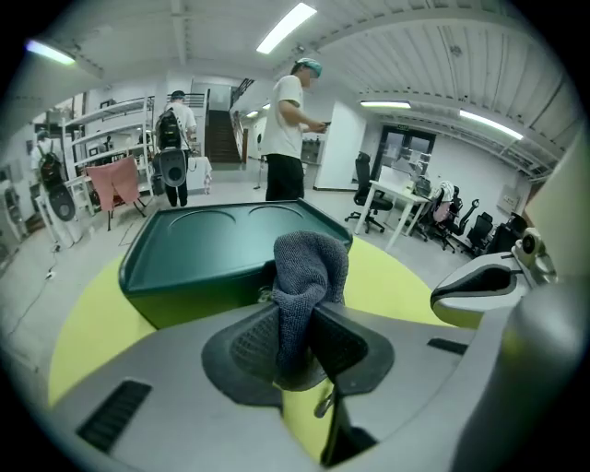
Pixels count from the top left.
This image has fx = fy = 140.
Need the farther of the white shirt located at (288, 128) and the dark grey cloth located at (309, 276) from the camera. Answer: white shirt
What is the distance between the camera and the dark green box located at (217, 244) (m)? Number only. Answer: 0.133
what is distance of point (273, 275) to the camera
I need it in m. Number only. Answer: 0.133
Please tell me the depth of point (383, 157) as seen from the camera. I need it in m. Number only. Answer: 4.451
Distance from the white shirt located at (288, 128) to the dark grey cloth located at (309, 276) (m)? Number only. Answer: 1.140
What depth does the camera see point (267, 244) at (m)? Number only. Answer: 0.149
What's the depth of point (417, 236) in this frame (m)? Number only. Answer: 2.391
Okay, point (202, 161) versus point (322, 322): which one's closer to the camera? Answer: point (322, 322)
